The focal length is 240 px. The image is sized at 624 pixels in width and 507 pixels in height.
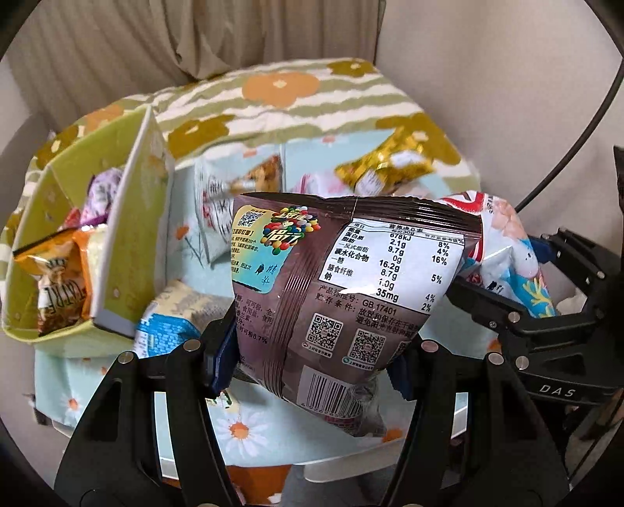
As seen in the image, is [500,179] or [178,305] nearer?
[178,305]

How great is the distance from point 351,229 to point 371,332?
37 millimetres

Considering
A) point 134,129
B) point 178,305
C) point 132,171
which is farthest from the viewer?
point 134,129

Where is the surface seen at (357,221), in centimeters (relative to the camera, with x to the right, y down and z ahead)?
(1.7, -0.6, 8.7)

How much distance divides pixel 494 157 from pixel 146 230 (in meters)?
0.91

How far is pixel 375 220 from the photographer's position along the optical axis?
8.6 centimetres

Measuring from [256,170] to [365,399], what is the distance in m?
0.21

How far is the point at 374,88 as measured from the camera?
0.78 meters

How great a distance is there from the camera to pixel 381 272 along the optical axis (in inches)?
2.80

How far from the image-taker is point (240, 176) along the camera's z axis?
22.3cm

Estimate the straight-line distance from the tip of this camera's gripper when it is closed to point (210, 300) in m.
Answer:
0.10

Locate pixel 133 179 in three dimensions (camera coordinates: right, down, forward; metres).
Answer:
(-0.181, -0.060, 0.191)

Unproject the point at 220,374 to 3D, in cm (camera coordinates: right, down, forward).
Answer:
(-3.1, 4.7, 6.8)

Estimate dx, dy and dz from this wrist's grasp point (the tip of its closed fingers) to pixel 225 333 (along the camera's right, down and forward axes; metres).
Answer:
(-0.033, 0.002, -0.048)

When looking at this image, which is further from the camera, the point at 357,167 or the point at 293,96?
the point at 293,96

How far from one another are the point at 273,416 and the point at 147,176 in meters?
0.29

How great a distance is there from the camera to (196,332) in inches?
6.02

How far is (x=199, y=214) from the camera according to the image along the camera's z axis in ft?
0.79

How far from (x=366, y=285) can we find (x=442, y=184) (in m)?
0.32

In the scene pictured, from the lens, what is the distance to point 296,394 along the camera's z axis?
76 mm

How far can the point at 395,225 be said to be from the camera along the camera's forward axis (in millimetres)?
81

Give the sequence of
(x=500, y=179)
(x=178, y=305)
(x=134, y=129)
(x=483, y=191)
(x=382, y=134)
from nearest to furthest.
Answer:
(x=178, y=305) < (x=134, y=129) < (x=382, y=134) < (x=500, y=179) < (x=483, y=191)

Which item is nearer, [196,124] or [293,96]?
[196,124]

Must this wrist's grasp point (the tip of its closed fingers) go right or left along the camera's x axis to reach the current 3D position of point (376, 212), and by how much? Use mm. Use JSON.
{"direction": "right", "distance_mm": 25}

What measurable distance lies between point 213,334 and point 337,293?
52 millimetres

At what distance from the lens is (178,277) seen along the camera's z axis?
250 millimetres

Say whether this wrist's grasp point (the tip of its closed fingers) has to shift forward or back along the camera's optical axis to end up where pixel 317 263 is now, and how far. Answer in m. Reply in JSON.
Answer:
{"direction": "back", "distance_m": 0.051}
